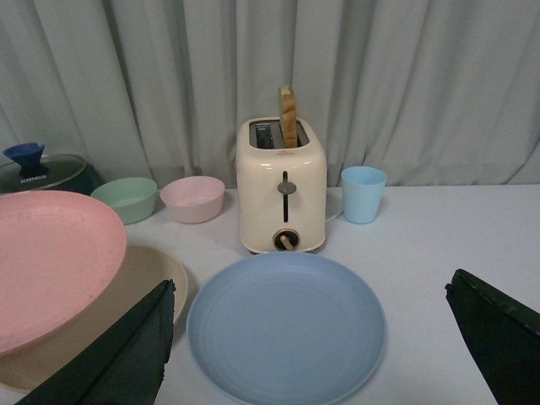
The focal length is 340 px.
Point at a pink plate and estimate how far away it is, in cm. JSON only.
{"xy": [62, 240], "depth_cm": 38.6}
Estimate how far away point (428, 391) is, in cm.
33.1
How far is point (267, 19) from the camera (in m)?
0.52
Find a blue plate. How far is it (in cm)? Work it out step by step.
Pixel: (288, 326)
Opposite edges: (187, 328), (385, 328)
Size in pixels = 385 - 187 = 198 px
True size ≈ 22.0 cm
Depth = focal length * true size / size in pixels = 340 * 22.0 / 198 = 37.8 cm
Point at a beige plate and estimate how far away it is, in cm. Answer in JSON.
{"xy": [147, 266], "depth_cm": 49.0}
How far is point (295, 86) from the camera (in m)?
0.57
